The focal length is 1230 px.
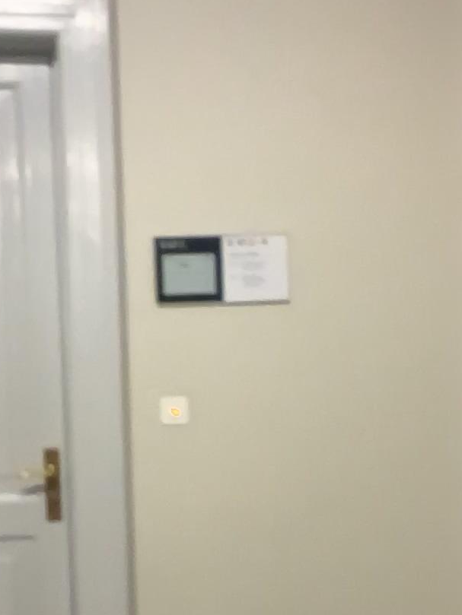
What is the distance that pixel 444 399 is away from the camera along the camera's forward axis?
393 cm

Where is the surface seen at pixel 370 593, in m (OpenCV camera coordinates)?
(0.45, 0.92, 3.90)

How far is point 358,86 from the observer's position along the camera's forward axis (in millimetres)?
3877

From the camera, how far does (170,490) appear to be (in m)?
3.80

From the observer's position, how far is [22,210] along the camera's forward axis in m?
3.90

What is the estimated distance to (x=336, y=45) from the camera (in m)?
3.86

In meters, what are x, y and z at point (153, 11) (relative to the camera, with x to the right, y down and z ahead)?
(-0.23, -0.89, 3.78)

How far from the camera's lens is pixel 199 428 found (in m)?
3.82

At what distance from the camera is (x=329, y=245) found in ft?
12.7

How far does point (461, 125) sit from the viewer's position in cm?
390

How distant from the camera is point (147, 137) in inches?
149
